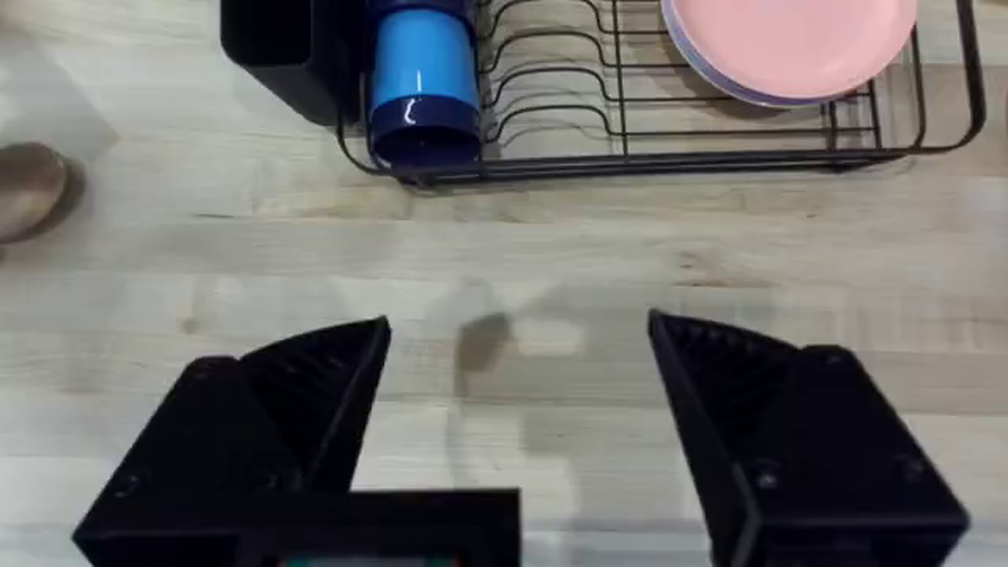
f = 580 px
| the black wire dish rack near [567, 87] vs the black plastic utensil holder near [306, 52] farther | The black wire dish rack |
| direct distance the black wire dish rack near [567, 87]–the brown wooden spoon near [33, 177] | 15.9 in |
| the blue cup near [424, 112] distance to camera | 13.8 in |
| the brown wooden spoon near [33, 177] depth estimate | 16.8 in |
